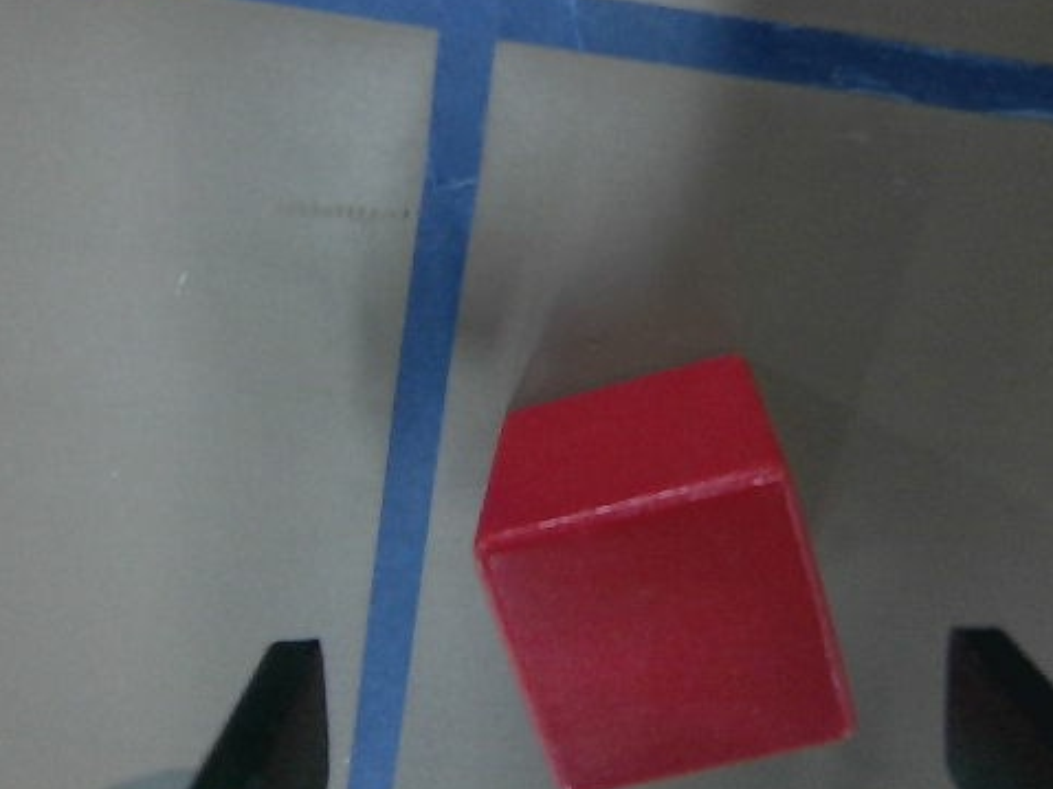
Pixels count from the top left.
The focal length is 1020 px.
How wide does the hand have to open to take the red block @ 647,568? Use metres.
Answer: 0.046 m
